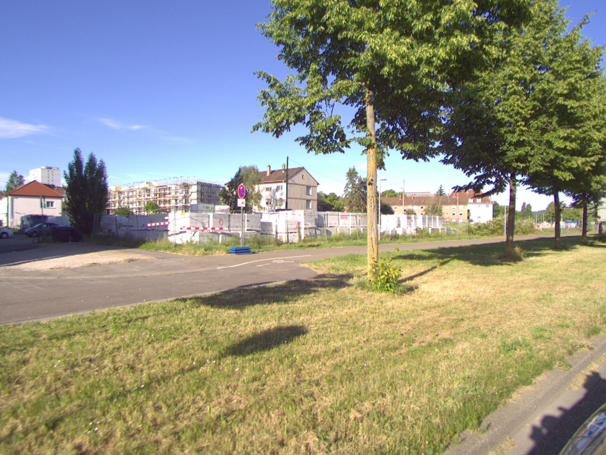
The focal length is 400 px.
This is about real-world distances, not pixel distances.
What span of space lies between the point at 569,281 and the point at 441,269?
11.7ft

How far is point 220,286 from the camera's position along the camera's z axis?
852cm

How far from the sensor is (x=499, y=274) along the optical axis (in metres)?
11.7

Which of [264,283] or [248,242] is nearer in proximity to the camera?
[264,283]

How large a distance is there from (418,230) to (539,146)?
59.9 feet

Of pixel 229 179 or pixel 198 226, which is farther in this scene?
pixel 229 179

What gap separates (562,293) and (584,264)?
694 cm

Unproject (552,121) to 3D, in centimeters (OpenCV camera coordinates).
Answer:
(1004, -409, 1671)

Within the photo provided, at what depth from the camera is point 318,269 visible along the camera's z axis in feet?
40.6

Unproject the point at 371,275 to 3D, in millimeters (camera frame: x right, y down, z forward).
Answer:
(1463, 1002, 8682)

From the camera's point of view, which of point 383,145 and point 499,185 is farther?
point 499,185

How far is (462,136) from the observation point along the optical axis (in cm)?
1699

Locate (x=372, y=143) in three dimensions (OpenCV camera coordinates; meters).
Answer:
(1.52, -1.78, 8.88)

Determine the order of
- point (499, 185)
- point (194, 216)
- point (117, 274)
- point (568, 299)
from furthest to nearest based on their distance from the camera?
point (194, 216) → point (499, 185) → point (117, 274) → point (568, 299)

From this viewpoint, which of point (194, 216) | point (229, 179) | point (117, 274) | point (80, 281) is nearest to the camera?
point (80, 281)

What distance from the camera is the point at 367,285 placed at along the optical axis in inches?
341

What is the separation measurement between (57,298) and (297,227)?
1788 cm

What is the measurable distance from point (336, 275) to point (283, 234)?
13593 millimetres

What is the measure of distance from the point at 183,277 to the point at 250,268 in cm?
246

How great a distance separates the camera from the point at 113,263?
13494mm

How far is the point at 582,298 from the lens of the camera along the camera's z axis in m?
7.62

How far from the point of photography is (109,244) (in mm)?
21364

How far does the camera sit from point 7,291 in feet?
27.3
